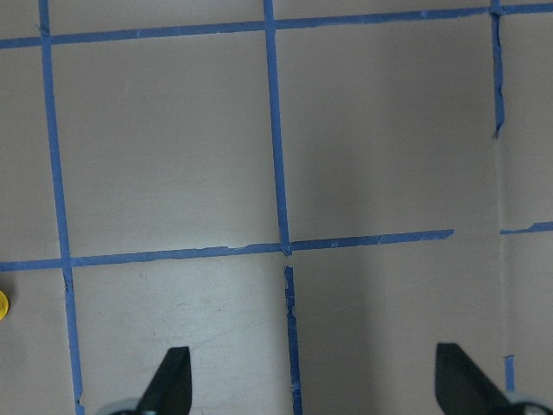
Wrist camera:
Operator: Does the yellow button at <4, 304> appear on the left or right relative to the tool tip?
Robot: left
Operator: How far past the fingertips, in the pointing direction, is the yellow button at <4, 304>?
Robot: Still 10.3 in.
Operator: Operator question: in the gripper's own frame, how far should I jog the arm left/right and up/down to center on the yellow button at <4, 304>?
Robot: Move 12.2 in left and 3.0 in down.
